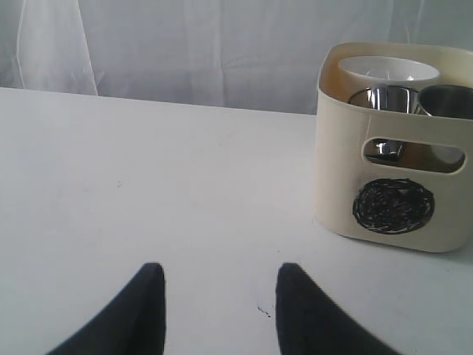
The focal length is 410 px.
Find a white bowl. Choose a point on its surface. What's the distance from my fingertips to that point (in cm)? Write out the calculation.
Where the fingertips would meet: at (221, 292), depth ≈ 12.0 cm
White bowl: at (362, 71), depth ≈ 57.3 cm
Ahead = object depth − fingertip depth = 57.3 − 12.0 = 45.3 cm
Right of the fingertips ≈ 20.2 cm
Down from the fingertips ≈ -18.5 cm
Straight-line distance = √(ahead² + right² + down²) = √(45.3² + 20.2² + (-18.5)²) = 52.9 cm
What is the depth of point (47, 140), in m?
0.668
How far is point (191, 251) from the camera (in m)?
0.434
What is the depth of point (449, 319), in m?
0.359
